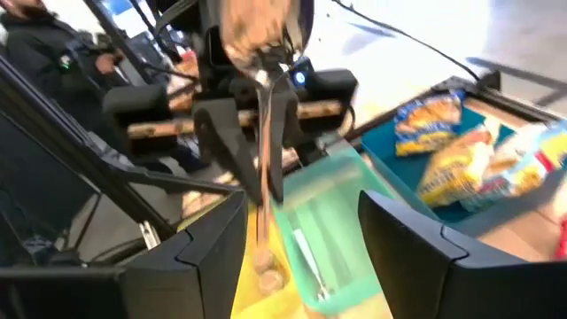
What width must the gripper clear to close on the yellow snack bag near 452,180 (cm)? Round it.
12

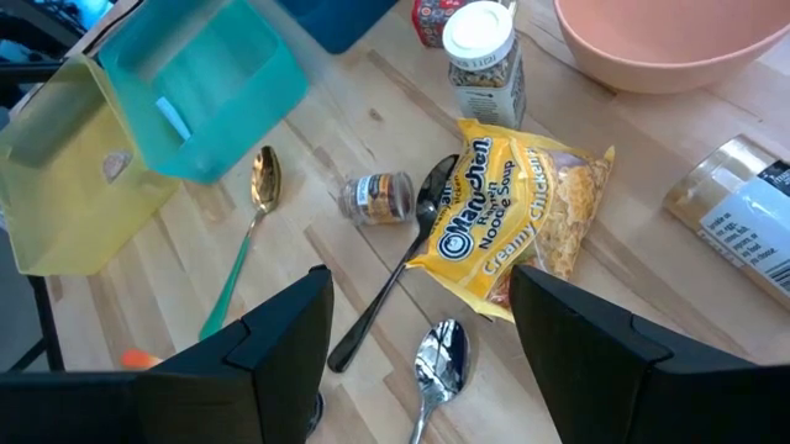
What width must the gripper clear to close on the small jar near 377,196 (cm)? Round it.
4

